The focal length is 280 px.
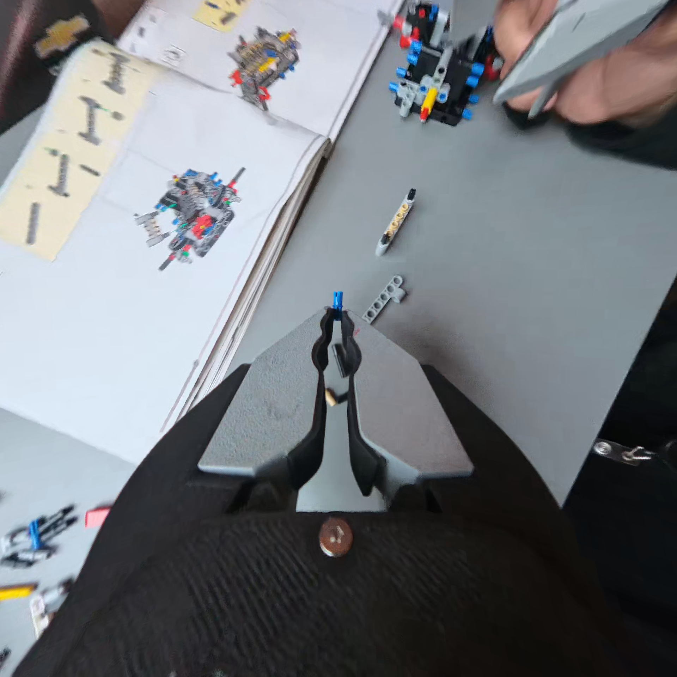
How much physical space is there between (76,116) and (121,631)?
30.7 cm

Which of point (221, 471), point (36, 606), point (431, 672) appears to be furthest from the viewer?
point (36, 606)

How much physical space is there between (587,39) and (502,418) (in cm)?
19.2

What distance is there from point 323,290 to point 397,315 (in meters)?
0.058

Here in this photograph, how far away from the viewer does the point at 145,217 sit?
8.09 inches

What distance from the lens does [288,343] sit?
106mm

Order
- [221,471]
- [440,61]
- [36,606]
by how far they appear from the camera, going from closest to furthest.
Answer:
[221,471] < [36,606] < [440,61]

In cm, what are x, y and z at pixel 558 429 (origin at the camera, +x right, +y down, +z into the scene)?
(15.4, 6.4, 19.9)

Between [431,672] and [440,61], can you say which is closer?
[431,672]

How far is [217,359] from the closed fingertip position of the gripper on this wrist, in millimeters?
96

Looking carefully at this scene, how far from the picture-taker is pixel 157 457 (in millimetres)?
67

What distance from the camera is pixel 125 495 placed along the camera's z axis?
60 millimetres

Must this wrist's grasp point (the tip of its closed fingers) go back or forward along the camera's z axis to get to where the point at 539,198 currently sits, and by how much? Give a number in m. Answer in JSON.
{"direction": "forward", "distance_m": 0.077}

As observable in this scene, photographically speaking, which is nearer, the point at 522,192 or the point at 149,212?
the point at 149,212

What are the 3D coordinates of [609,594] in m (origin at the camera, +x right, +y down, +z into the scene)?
(0.216, 0.205, 0.227)

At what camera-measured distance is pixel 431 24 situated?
0.224 metres

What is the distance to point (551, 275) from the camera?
21.8 cm

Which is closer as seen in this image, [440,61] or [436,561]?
[436,561]

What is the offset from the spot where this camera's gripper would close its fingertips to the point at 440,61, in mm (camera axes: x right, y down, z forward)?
(73, -182, 50)

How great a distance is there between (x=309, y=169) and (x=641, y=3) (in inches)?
6.53

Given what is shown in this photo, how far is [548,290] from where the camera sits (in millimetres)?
216

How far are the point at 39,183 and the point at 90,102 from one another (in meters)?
0.070

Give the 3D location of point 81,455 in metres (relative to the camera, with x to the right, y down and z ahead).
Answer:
(-0.164, 0.075, 0.182)

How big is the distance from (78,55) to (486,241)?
0.331 meters

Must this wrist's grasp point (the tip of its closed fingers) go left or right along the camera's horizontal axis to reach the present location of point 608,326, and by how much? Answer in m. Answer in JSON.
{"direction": "right", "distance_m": 0.203}

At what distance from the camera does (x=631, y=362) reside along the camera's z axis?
209mm

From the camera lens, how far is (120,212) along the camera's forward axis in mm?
205
